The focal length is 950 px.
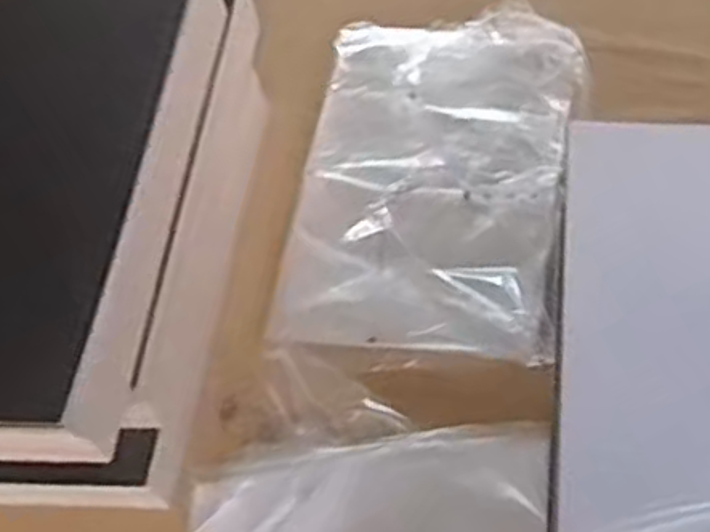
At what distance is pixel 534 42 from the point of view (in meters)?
0.89

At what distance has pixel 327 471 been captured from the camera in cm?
70.7

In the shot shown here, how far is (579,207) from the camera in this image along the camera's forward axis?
0.80 meters

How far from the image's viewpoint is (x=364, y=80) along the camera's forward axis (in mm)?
930

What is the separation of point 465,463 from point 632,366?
0.21m

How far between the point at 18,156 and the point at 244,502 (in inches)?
13.17

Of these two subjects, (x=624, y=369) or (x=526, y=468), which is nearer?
(x=526, y=468)

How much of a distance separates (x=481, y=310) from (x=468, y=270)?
3.9 centimetres

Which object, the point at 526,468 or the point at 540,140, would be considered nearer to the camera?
the point at 526,468

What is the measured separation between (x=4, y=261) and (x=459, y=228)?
1.157ft

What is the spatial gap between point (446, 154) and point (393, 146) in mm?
47

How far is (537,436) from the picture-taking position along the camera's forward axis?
683mm

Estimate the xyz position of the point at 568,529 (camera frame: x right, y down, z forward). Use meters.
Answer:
(0.189, 0.236, 0.817)

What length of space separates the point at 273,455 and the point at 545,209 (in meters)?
0.30

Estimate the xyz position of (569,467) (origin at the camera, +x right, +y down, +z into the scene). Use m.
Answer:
(0.192, 0.181, 0.826)

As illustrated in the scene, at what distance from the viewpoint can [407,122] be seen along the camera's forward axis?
0.87 meters

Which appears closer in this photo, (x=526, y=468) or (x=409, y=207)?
(x=526, y=468)

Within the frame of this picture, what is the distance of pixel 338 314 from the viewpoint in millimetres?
785

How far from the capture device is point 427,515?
686 mm

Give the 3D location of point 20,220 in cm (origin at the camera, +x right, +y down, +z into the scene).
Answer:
(-25.3, -3.3, 83.4)

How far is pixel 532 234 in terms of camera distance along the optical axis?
79.0cm

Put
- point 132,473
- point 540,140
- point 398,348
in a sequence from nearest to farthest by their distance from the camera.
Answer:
point 132,473 < point 398,348 < point 540,140

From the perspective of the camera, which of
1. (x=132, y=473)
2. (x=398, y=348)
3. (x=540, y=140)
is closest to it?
(x=132, y=473)
